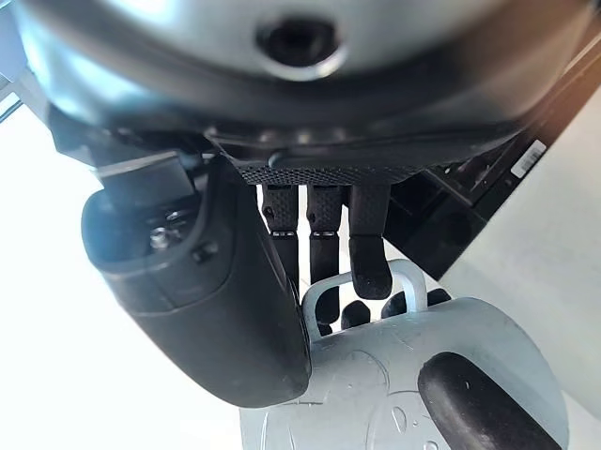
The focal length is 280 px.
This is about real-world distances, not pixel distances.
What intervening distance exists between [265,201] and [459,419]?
0.11 meters

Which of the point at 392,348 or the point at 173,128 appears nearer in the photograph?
the point at 173,128

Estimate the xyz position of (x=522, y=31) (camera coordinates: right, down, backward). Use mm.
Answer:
(32, -30, -41)

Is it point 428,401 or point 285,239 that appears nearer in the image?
point 428,401

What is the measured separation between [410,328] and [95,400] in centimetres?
68.1

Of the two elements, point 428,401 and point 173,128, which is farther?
point 428,401

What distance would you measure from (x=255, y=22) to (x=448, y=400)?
11.0 centimetres

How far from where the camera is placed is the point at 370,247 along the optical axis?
0.14 m

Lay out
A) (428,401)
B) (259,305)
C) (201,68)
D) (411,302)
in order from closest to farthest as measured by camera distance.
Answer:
(201,68) → (259,305) → (428,401) → (411,302)

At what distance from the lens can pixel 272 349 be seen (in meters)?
0.08

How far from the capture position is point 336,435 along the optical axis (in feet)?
0.31

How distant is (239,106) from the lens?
4.6cm

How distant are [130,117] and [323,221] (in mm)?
112

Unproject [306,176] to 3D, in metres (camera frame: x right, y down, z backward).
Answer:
(0.003, -0.024, -0.113)

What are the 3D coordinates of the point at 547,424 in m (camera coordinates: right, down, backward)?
(0.092, 0.070, -0.104)

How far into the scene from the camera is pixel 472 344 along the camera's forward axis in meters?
0.11

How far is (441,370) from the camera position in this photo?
97 mm

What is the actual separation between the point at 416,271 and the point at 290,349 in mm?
79

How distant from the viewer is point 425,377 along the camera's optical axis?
0.319 ft

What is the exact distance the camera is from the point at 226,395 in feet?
0.26

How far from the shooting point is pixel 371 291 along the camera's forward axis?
134mm

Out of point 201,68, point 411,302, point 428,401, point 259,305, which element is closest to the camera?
point 201,68

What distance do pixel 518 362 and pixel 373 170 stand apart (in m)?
0.09
